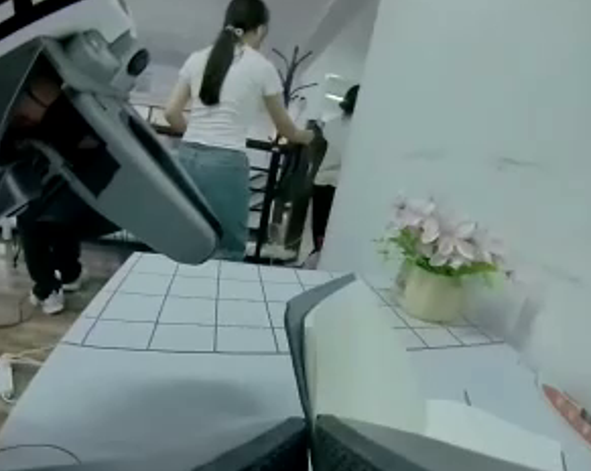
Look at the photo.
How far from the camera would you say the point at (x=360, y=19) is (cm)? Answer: 231.5
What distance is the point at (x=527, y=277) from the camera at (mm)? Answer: 420
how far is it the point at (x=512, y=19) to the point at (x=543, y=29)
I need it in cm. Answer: 10.4
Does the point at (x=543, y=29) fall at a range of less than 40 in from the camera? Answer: Yes.
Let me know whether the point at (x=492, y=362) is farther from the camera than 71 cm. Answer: No.
